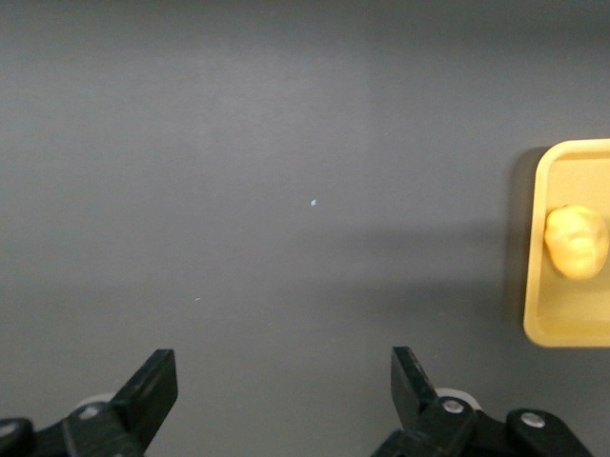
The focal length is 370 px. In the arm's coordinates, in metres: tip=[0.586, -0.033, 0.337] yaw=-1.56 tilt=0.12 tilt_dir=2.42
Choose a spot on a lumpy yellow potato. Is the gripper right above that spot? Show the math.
Lumpy yellow potato: at (577, 242)
Where the gripper would land: (320, 234)
Offset right in the picture ≈ 0.300 m
Offset up in the picture ≈ 0.000 m
Picture right, in the arm's axes = (cos(yaw), sin(yaw)) = (cos(-1.56), sin(-1.56)) = (0.011, -1.000)
Picture up, in the arm's axes = (-sin(yaw), cos(yaw)) = (1.000, 0.011)
Move = offset right × picture right + offset up × picture up = 0.300 × (0.011, -1.000) + 0.000 × (1.000, 0.011) = (0.003, -0.300) m
Target = tip + move = (0.586, -0.033) + (0.003, -0.300) = (0.589, -0.333) m
Length of the move = √(0.003² + (-0.300)²) = 0.300 m
Lined up (within 0.02 m)? 0.300 ≥ 0.02, so no
